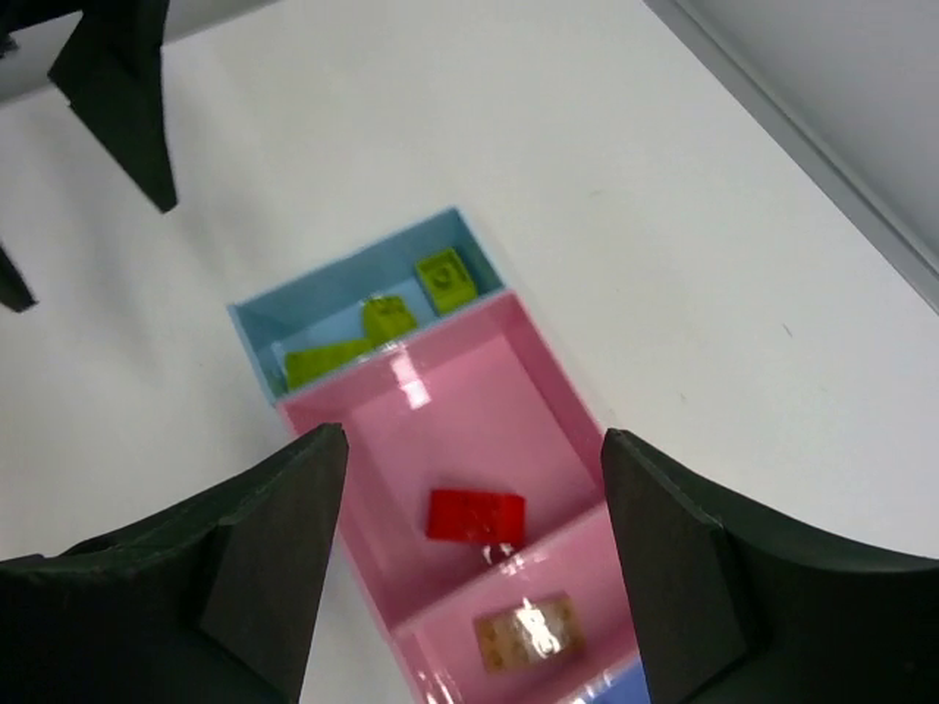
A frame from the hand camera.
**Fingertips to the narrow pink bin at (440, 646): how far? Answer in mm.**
Roughly 269 millimetres.

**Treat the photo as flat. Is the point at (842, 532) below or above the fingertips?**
Below.

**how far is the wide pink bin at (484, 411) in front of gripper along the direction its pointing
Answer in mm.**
165 millimetres.

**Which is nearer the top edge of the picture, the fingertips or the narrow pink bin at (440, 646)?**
The fingertips.

